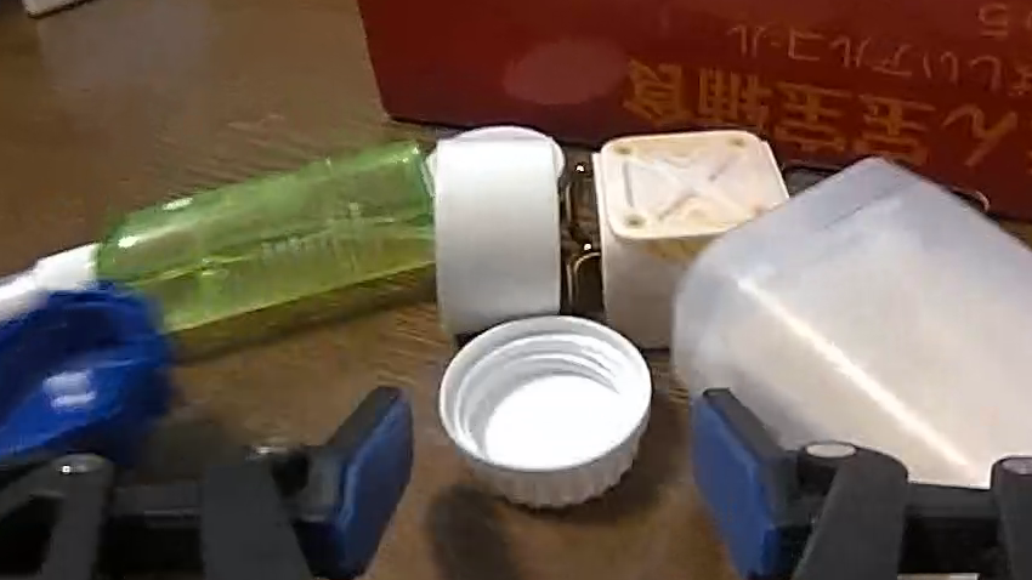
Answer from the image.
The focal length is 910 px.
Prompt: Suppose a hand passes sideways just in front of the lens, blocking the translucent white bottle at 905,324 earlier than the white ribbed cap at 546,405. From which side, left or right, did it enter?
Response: right

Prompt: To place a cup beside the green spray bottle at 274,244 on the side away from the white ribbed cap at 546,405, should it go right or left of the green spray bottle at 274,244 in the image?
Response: left

